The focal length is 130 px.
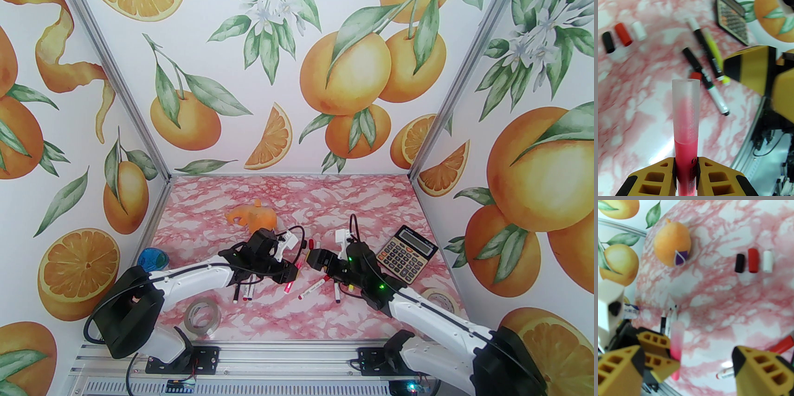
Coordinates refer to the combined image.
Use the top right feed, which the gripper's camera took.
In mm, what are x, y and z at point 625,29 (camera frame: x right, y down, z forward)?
(-99, -99, 143)

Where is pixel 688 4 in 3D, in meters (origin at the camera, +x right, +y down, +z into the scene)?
(-0.013, -0.227, 0.251)

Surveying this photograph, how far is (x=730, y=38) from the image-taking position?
1.069 feet

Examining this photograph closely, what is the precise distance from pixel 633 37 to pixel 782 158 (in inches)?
33.25

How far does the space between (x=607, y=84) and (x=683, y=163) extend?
0.442 feet

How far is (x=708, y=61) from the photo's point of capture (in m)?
0.250

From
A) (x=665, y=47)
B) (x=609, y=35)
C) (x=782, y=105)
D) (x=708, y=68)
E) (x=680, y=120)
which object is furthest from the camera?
(x=708, y=68)

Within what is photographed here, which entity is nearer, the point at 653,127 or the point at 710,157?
the point at 653,127

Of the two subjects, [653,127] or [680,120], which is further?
[653,127]

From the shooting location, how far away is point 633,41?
0.536ft

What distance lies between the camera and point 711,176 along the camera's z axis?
0.239 ft

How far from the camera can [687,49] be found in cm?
20.8

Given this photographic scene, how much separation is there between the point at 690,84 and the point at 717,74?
19.0cm

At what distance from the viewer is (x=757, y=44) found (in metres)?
0.464

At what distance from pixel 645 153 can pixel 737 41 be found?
1.216ft

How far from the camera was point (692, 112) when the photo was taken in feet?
0.223

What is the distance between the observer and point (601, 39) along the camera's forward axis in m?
0.131
